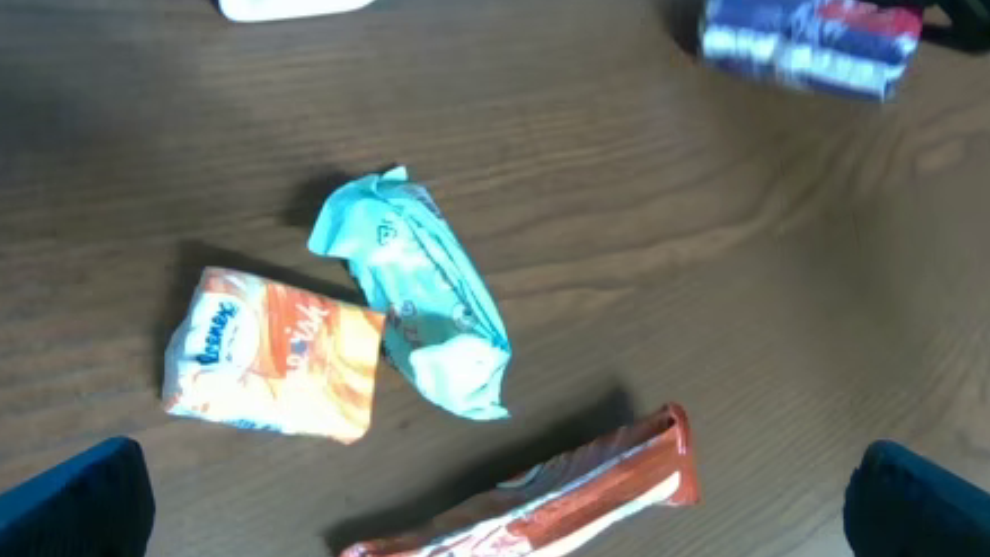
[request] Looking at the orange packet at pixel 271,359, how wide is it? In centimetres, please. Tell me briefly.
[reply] Maybe 5.3 cm.
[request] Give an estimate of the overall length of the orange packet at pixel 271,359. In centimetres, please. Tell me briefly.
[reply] I'd guess 7.4 cm.
